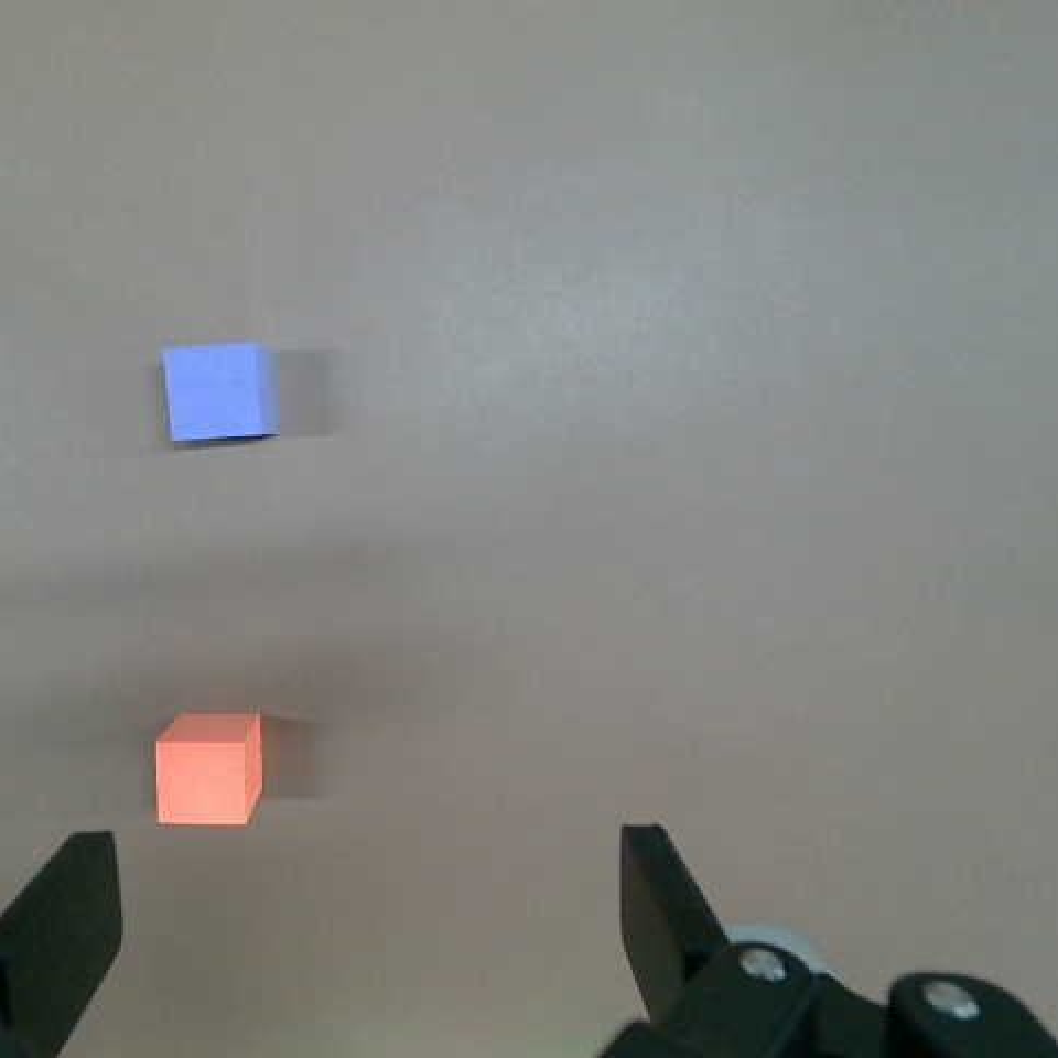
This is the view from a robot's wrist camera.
Of left or right, which half of the picture lacks the orange block near column 208, row 750? right
Reading the image from its top edge downward, does the orange block near column 208, row 750 come after the blue block near column 217, row 384? yes
